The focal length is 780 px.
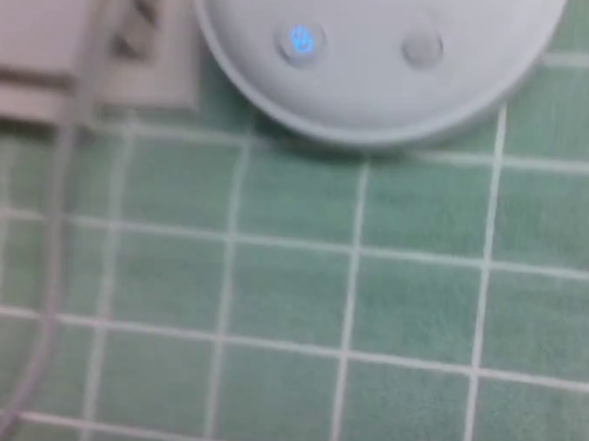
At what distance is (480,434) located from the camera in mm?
275

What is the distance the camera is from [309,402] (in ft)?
0.955

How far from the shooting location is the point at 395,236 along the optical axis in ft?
0.942

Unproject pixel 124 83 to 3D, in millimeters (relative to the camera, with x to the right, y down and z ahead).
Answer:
(-66, -54, 317)

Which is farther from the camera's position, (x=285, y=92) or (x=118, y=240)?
(x=118, y=240)

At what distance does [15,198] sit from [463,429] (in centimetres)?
19.6

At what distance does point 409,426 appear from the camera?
0.924 feet

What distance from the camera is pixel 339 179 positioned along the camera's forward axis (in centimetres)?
29.4

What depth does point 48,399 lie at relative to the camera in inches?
12.47

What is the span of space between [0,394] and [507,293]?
0.200 m

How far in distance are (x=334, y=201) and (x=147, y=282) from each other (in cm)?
7.9

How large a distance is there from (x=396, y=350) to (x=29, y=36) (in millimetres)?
173

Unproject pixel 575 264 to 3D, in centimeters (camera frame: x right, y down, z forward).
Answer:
(10.0, 1.6, 27.1)

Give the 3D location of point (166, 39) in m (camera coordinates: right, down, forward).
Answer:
(-0.050, -0.071, 0.315)

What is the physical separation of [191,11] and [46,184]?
8.9cm

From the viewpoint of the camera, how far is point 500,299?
10.89 inches

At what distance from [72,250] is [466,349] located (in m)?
0.157

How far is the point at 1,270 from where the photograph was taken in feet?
1.069

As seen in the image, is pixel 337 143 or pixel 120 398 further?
pixel 120 398

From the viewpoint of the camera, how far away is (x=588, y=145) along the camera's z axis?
0.894 ft

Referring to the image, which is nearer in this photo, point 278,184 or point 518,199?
point 518,199
